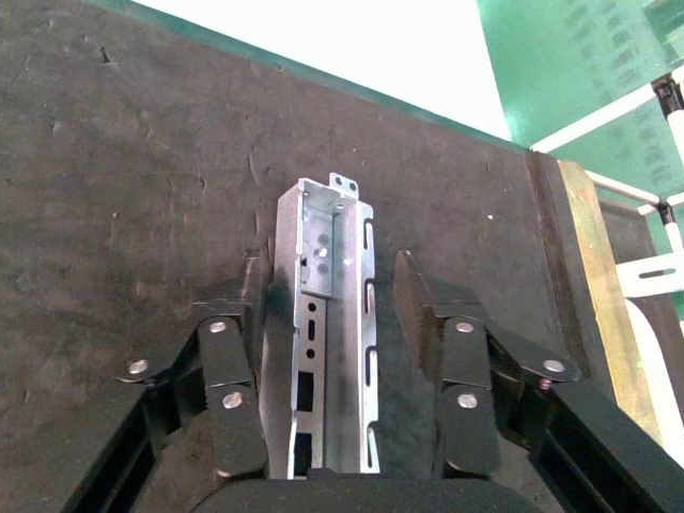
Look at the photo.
How far back from the spot at pixel (x=80, y=383) is the spot at pixel (x=267, y=202) along the optical axis? (in cm) Roughly is fine. Don't use digits. Answer: six centimetres
From the camera, how far is the spot at pixel (x=581, y=362)? (in cm) Roughly is fine. Don't use digits. Answer: twenty-eight centimetres
How far are the spot at pixel (x=56, y=89) and the spot at pixel (x=222, y=358) from each other? (in cm) Roughly is fine. Don't use digits. Answer: eleven centimetres
Distance between the spot at pixel (x=80, y=383) and the spot at pixel (x=581, y=362) please
(in cm) Roughly is fine. Don't use digits. Answer: twenty-six centimetres
Estimate how far from the lens the spot at pixel (x=222, y=358) is. (in cm) Roughly is fine. Don't use digits. Answer: ten centimetres
Which one is deeper in the image, the spot at pixel (x=591, y=231) or the spot at pixel (x=56, y=89)? Answer: the spot at pixel (x=591, y=231)
